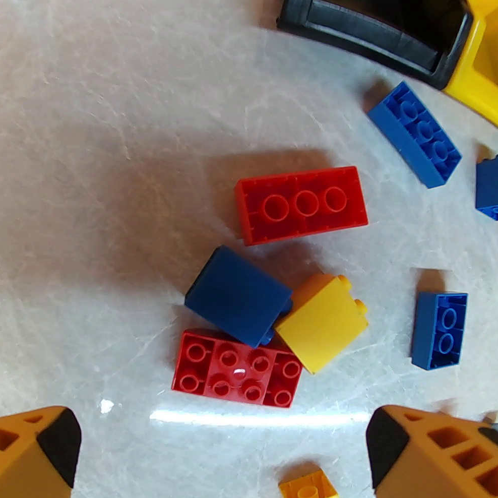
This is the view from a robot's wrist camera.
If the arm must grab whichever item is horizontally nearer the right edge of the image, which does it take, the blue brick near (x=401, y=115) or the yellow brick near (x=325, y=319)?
the blue brick
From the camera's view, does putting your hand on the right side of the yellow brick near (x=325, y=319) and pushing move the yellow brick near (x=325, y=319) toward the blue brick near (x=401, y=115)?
no
